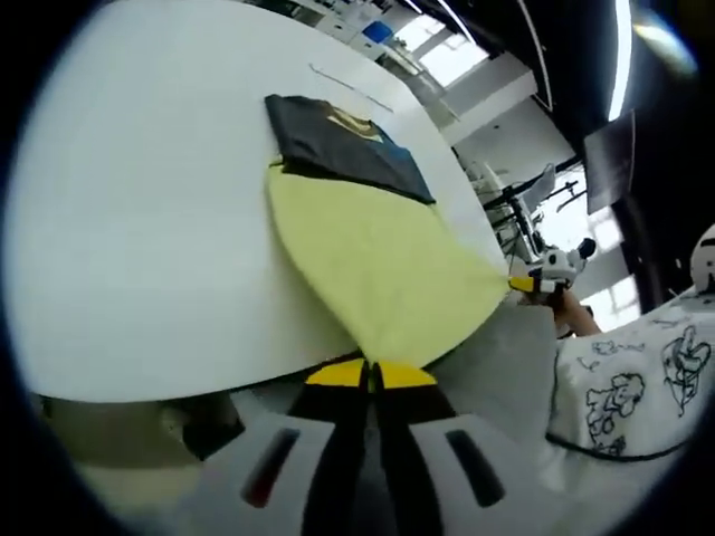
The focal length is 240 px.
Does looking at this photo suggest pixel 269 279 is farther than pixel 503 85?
No

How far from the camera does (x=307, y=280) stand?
20.6cm

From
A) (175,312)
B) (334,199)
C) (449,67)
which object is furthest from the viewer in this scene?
(449,67)

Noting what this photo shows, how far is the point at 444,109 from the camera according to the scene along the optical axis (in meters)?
3.135

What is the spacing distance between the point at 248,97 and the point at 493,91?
4.795 metres

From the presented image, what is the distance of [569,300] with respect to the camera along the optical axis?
1.202 feet

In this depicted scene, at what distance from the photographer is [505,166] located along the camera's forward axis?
4245 millimetres

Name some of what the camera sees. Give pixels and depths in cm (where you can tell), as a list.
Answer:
- folded dark garment (341,140): 31.7 cm
- white table (145,223)
- yellow cloth (380,251): 26.9 cm

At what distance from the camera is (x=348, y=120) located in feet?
1.193

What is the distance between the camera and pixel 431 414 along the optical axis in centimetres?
6.5

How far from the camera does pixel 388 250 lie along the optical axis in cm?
27.8

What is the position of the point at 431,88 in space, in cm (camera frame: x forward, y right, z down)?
(220.9, 76.3, -208.6)

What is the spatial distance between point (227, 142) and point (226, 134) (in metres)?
0.014

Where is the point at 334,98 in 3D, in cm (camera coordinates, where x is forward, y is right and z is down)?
(39.9, -7.0, -33.6)

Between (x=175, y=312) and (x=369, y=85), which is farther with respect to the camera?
(x=369, y=85)

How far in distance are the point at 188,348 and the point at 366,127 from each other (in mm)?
443

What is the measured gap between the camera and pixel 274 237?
0.203m

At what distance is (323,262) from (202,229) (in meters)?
0.114
